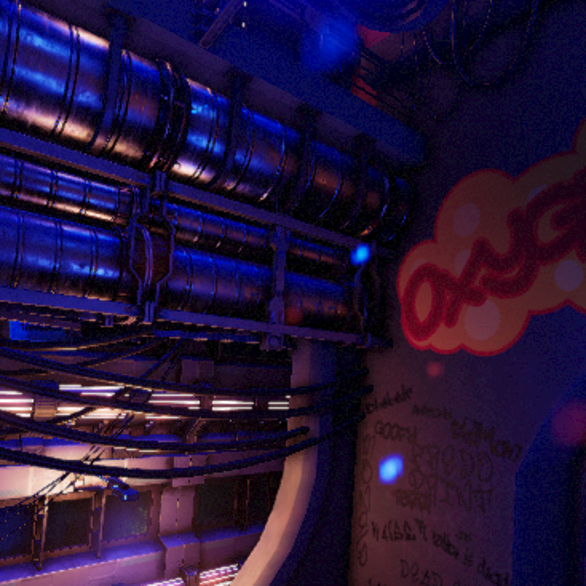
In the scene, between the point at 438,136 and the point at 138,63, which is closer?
the point at 138,63

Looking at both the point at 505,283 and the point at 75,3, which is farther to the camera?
the point at 505,283

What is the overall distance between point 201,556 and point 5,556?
14.1ft

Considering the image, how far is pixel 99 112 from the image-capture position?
850 centimetres

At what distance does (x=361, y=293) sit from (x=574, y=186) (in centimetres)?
504

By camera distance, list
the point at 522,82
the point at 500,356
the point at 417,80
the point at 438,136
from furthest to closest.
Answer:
the point at 417,80, the point at 438,136, the point at 522,82, the point at 500,356

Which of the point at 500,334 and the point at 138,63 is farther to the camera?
the point at 500,334

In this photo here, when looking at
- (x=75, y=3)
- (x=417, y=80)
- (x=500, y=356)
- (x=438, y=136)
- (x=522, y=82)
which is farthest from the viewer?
(x=417, y=80)

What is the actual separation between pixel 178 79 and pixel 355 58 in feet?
34.7

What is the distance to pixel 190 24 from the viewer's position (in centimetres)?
892

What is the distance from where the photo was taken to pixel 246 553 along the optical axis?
46.2 ft

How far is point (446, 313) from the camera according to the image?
11.0 m

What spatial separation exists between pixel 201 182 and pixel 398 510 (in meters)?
8.17

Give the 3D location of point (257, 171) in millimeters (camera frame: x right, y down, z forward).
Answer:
(-565, -2204, 10031)

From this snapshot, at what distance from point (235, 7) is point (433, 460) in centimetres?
909

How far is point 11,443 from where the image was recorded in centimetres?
1170

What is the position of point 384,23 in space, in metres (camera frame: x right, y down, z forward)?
(1.85, -5.19, 10.38)

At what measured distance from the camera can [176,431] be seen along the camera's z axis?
13789mm

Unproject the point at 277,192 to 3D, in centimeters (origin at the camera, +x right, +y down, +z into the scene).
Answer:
(-23, -192, 1047)

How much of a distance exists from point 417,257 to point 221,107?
210 inches

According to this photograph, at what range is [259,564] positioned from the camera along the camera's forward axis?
1101cm

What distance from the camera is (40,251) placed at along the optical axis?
8.38 meters

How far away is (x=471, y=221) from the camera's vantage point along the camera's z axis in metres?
10.8
